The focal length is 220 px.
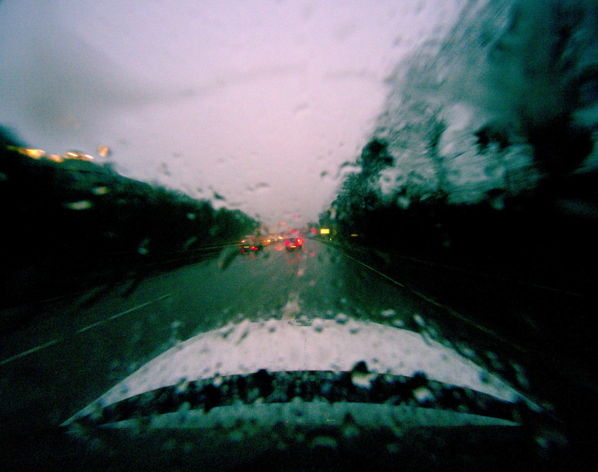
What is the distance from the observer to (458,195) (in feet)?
48.4

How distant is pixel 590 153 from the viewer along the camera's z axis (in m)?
13.4

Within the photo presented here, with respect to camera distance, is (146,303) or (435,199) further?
(435,199)

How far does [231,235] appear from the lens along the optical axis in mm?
20111

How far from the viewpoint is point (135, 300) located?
5918 millimetres

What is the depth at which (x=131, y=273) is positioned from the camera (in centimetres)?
1087

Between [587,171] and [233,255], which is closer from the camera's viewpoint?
[587,171]

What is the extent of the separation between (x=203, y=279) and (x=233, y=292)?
9.86 ft

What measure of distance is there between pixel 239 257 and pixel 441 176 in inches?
701

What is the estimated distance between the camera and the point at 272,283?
7.26 meters

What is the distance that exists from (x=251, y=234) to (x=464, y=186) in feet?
52.9

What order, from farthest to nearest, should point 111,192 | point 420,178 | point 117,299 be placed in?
point 111,192, point 420,178, point 117,299

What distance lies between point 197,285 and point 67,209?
32.6m

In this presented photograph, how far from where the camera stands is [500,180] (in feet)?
40.3

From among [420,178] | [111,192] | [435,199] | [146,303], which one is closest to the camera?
[146,303]

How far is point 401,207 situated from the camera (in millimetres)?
31690

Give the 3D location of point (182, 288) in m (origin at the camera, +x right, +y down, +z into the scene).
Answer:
(-3.85, 1.69, 7.11)

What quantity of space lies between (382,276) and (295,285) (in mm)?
3729

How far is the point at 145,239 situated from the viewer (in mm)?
37019

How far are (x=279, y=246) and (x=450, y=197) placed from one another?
588 inches

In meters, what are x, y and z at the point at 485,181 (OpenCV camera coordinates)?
(9.99, -2.84, 12.23)

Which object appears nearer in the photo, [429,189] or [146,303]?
[146,303]

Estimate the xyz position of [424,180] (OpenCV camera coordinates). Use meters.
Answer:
(10.23, -4.52, 18.88)
